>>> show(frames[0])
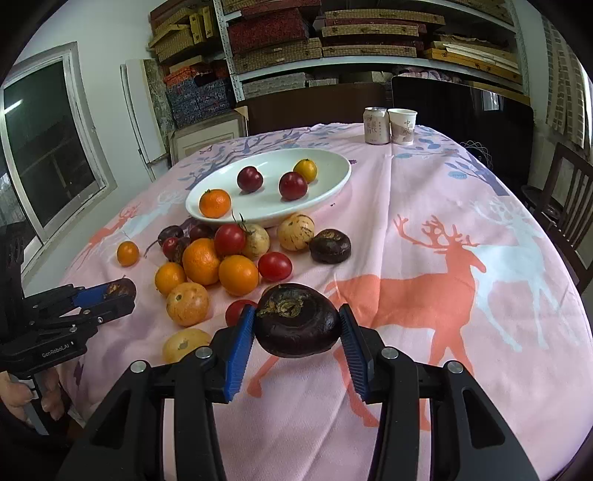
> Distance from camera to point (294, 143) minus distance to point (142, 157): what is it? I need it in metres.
-0.644 m.
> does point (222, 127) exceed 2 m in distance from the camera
No.
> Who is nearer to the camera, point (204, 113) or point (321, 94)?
Point (321, 94).
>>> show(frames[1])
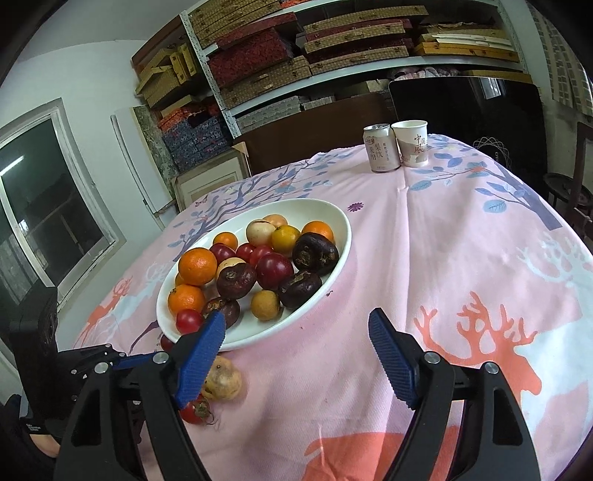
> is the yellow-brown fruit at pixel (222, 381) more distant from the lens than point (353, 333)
No.
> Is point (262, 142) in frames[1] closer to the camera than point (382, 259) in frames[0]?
No.
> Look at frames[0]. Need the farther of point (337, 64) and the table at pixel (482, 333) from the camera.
Point (337, 64).
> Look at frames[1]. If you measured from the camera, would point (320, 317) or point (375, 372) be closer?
Point (375, 372).
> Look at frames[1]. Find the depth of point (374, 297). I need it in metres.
0.190 m.
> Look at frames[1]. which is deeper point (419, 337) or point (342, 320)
Point (342, 320).
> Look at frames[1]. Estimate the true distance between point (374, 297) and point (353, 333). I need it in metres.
0.040 m.
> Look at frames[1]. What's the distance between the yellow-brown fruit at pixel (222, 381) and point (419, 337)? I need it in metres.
0.147 m.
